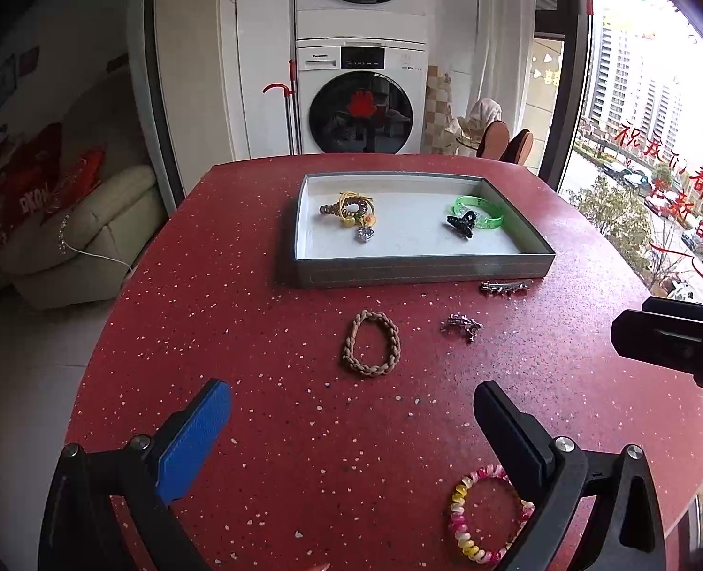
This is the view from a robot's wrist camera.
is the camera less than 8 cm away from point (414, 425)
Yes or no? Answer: no
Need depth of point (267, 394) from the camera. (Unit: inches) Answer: 7.9
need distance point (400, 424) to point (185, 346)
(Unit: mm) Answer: 196
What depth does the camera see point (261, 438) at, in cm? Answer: 17.4
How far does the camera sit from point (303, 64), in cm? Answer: 100.3
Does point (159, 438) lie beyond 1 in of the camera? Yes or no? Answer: yes
